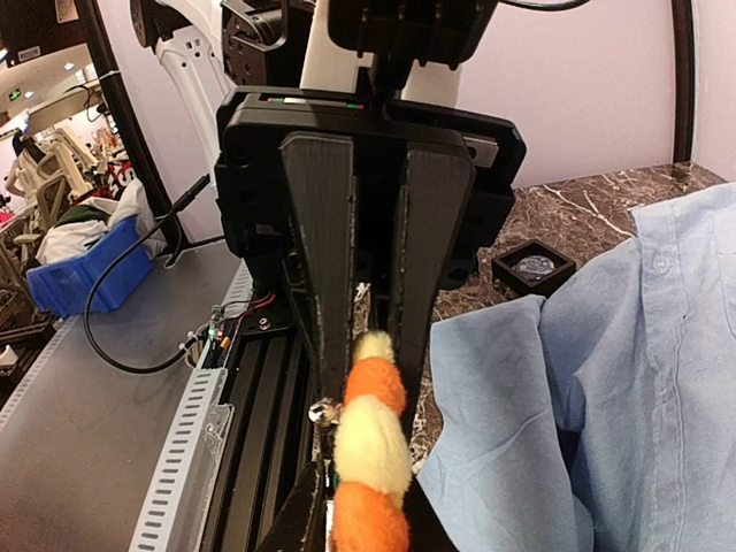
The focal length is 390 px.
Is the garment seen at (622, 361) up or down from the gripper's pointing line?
down
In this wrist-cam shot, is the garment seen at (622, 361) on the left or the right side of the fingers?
right
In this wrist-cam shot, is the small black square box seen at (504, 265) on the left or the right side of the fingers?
right
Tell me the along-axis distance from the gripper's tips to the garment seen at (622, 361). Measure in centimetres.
8.4 cm
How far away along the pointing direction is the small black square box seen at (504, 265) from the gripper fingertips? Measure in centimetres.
31.4 cm
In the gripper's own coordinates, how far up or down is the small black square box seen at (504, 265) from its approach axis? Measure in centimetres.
down 7.7 cm
